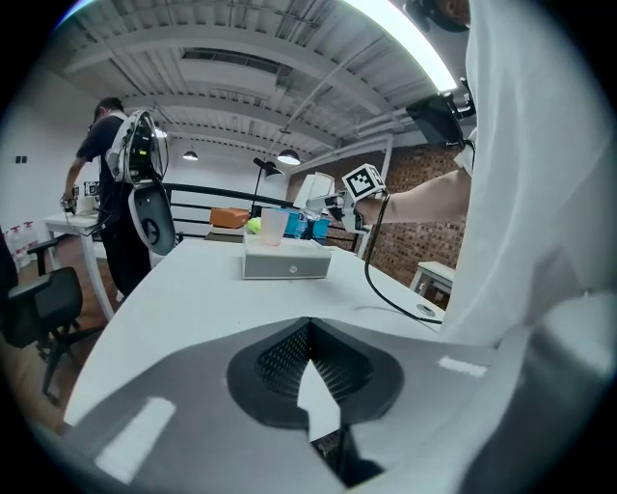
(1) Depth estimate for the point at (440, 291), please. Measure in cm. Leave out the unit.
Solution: 144
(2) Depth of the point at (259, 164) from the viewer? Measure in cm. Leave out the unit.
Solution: 94
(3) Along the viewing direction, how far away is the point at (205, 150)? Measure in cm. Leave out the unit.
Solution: 395
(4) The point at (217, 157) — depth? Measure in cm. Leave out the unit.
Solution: 421
